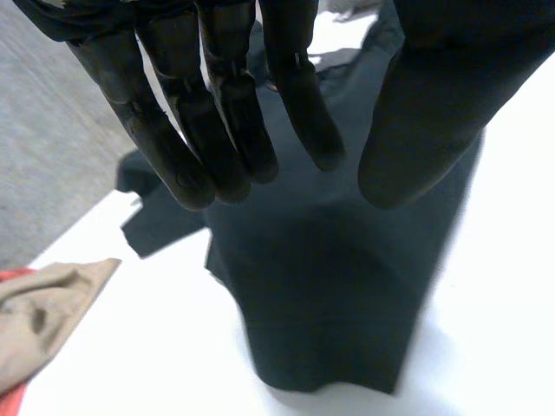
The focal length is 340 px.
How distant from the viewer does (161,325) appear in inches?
11.18

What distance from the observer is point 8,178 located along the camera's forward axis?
0.540m

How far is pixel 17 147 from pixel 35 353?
0.382 m

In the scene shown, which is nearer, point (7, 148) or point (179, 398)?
point (179, 398)

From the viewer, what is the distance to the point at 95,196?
0.633 m

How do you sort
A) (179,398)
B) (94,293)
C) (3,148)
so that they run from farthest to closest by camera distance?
(3,148)
(94,293)
(179,398)

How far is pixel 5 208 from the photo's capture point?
548 mm

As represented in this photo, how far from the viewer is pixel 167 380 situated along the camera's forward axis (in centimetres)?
24.3

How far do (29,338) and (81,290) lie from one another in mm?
70

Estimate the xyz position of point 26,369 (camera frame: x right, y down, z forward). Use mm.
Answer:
(-225, 142, 302)

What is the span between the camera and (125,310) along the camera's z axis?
317mm

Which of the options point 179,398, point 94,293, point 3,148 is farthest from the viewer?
point 3,148

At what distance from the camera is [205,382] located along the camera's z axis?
230mm

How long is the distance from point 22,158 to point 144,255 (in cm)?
34.4

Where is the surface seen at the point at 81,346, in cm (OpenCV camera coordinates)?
(-17.7, 12.2, 30.4)

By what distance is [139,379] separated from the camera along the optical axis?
25.3cm

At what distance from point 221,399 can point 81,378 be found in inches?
5.50

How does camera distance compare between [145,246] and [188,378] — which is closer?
[188,378]

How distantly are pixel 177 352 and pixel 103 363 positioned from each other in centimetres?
7.3

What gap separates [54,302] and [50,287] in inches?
1.46

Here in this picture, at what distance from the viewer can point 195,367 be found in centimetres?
24.2

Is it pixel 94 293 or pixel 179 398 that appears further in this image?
pixel 94 293

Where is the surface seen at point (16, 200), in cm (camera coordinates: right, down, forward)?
(-43.1, -1.7, 55.5)
